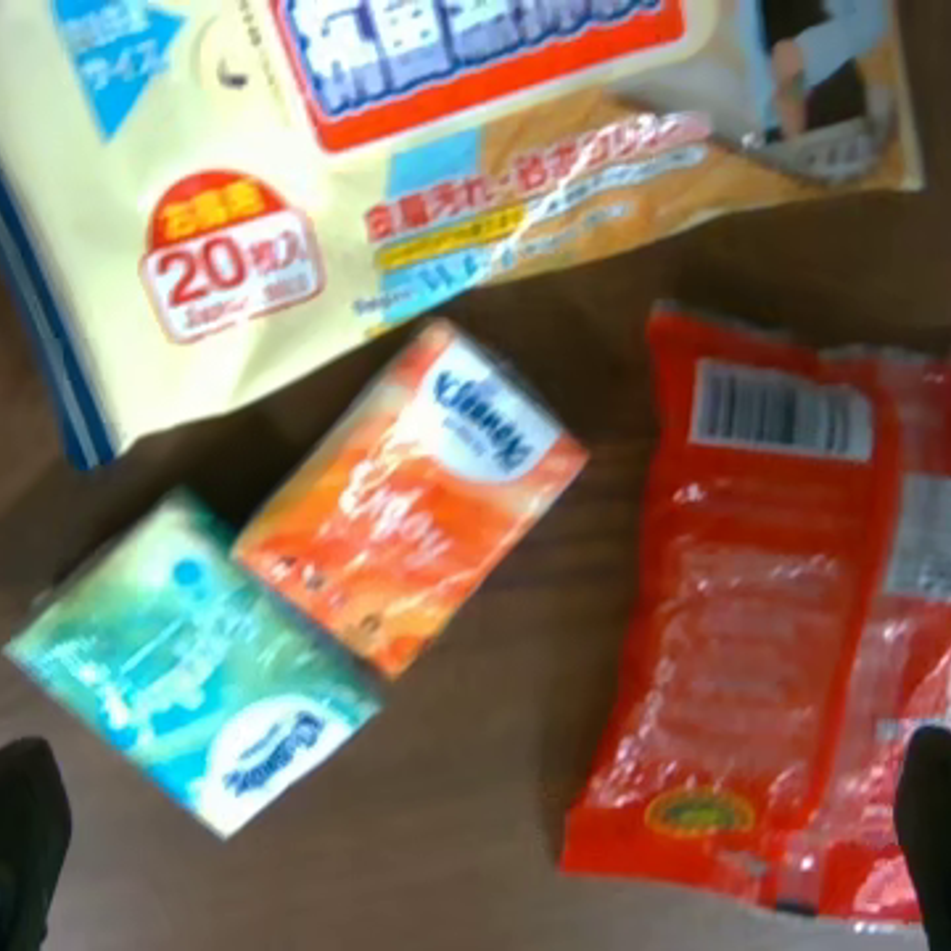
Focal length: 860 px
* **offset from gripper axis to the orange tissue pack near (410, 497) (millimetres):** left by 18 and down by 23
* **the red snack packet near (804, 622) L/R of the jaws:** right
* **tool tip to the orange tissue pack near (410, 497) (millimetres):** 115
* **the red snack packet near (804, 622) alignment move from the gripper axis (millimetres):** right by 81 and down by 56
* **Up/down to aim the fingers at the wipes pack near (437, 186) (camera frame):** up
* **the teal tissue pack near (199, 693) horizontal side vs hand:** left
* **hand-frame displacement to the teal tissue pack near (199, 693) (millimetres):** left by 69, down by 65 and forward by 91
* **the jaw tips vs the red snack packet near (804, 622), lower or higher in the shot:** lower
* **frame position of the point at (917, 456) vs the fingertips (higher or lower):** higher
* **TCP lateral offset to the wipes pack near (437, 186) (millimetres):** left by 11
